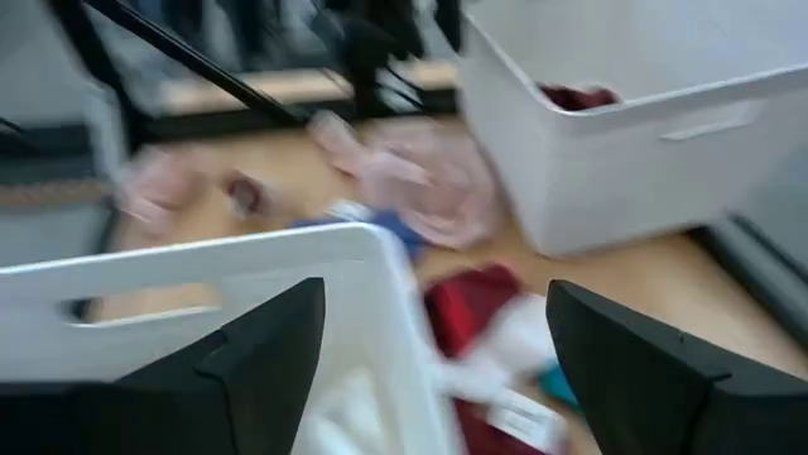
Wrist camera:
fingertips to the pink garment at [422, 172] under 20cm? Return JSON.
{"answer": false}

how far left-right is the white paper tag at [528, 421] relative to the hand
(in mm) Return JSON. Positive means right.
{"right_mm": 99}

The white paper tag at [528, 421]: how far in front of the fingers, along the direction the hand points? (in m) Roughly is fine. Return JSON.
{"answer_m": 0.18}

